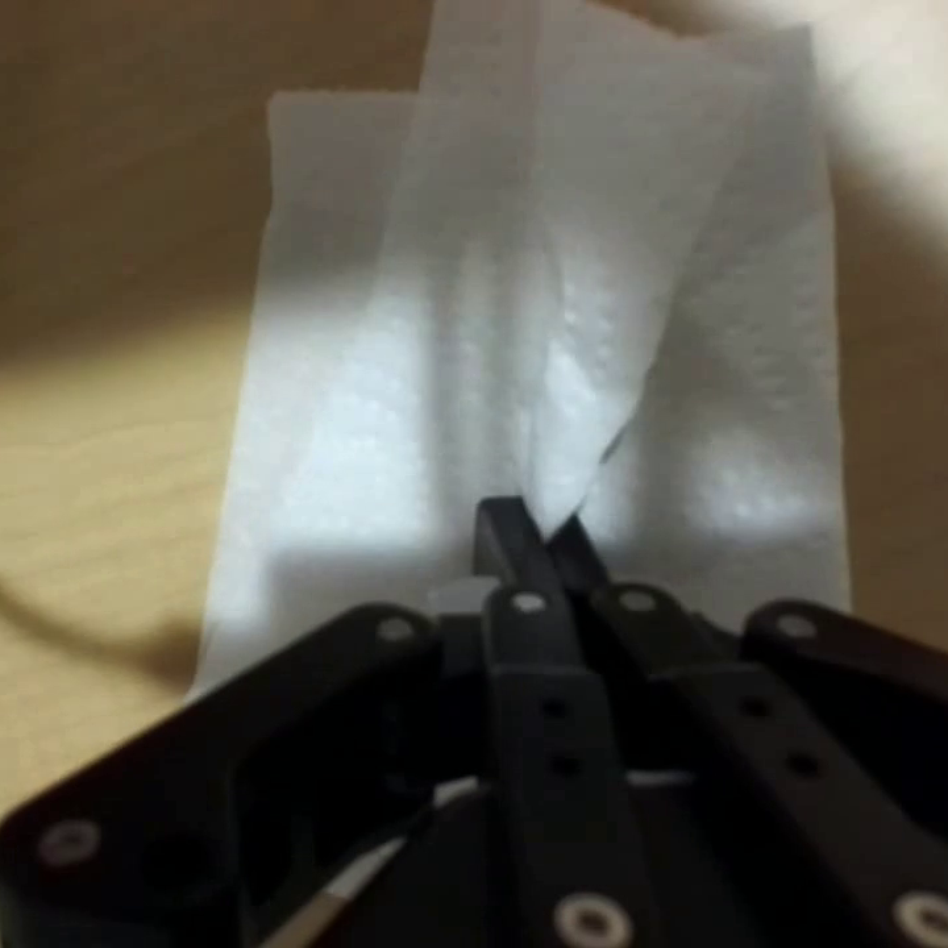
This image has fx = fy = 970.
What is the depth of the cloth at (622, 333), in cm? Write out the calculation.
Actual size ≈ 10.4 cm
Edge pixels: (248, 351), (835, 324)
Size in the image = √((835 - 248)² + (351 - 324)²) = 588 px
Distance = focal length · actual size / size in the image = 970 · 10.4 / 588 = 17.2 cm
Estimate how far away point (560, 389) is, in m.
0.164
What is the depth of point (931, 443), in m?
0.158
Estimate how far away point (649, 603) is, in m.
0.129
